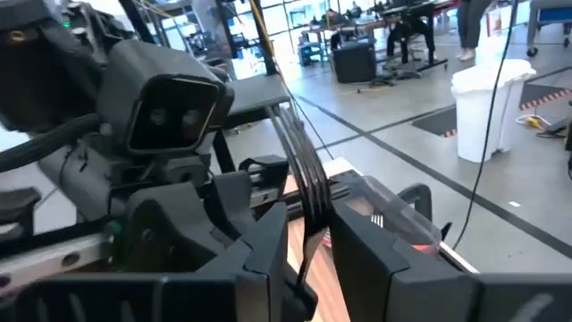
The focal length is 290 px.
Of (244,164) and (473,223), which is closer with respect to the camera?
(244,164)

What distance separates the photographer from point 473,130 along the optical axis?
1.940 metres

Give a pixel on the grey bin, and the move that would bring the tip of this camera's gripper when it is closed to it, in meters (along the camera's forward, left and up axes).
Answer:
(393,210), offset (0.370, -0.172, -0.062)

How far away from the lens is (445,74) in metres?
3.904

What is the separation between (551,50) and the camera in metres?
3.769

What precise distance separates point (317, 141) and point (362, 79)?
2071 millimetres

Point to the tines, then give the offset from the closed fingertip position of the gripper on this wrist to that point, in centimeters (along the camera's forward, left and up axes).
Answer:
[295, 152], offset (-0.3, 0.6, 2.2)

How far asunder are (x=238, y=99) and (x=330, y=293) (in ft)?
2.459

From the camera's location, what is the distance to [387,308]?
2.54 inches

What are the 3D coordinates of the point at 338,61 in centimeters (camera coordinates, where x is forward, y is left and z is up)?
(447.3, -84.5, 156.6)

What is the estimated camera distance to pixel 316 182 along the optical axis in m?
0.104

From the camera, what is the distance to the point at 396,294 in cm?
6.0

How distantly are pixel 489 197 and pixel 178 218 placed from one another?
202.9 cm

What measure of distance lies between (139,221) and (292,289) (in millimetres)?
67

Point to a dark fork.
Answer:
(299, 170)

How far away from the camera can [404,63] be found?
176.60 inches

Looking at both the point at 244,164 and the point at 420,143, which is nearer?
the point at 244,164

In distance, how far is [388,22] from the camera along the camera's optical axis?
4420mm

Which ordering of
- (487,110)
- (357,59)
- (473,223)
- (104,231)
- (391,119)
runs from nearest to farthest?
(104,231), (473,223), (487,110), (391,119), (357,59)

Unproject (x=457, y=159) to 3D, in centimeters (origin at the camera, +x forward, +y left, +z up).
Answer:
(209.9, -126.8, 2.0)
